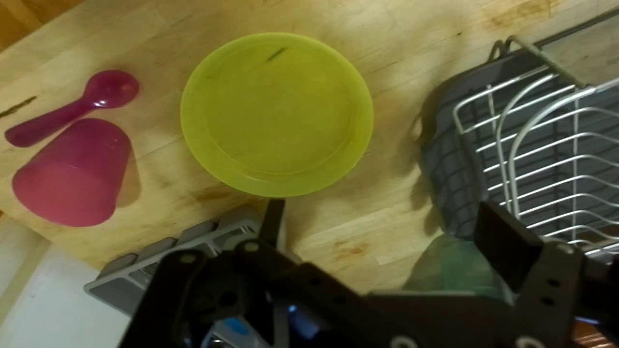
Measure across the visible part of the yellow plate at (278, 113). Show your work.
Actual size ~ 18.2 cm
Edges: (180, 115), (373, 115)
Apparent size = 373 - 180 = 193 px
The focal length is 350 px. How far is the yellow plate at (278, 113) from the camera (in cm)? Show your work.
Depth = focal length * actual size / apparent size = 350 * 18.2 / 193 = 33.0 cm
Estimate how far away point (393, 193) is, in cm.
44.4
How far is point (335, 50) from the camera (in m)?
0.319
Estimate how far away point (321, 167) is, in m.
0.399
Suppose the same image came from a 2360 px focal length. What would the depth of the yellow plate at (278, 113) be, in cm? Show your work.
Depth = focal length * actual size / apparent size = 2360 * 18.2 / 193 = 222.5 cm
